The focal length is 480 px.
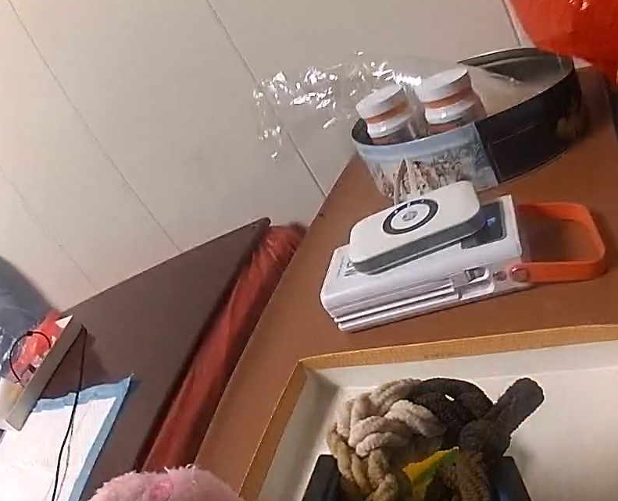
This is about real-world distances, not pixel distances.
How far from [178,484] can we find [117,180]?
947 millimetres

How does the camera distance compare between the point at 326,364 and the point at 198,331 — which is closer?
the point at 326,364

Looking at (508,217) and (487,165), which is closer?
(508,217)

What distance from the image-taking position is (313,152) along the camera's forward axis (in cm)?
80.4

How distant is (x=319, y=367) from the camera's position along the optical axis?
1.051 feet

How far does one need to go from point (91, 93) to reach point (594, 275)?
926 mm

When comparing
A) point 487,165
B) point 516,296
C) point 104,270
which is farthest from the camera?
point 104,270

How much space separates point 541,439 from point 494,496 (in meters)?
0.143

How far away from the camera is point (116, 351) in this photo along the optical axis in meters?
0.824

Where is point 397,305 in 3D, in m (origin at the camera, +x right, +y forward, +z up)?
(0.062, 0.334, -0.039)

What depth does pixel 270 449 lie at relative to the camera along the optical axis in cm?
28.2

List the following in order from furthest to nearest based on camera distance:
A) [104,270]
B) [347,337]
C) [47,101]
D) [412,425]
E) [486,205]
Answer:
[104,270] > [47,101] > [347,337] > [486,205] > [412,425]

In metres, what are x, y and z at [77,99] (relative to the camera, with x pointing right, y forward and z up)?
(-0.487, 0.886, 0.326)

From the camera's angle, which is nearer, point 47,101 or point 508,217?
point 508,217

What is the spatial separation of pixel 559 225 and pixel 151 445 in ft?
1.682

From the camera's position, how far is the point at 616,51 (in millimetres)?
353

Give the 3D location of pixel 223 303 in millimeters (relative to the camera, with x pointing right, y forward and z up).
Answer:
(-133, 731, -77)

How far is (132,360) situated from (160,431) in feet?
0.712

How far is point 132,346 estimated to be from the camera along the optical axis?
798mm

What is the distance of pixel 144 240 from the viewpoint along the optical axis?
1.085m

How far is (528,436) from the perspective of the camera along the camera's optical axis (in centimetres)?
21.3

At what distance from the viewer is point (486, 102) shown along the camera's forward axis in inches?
17.41

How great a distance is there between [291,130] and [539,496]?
1.981ft
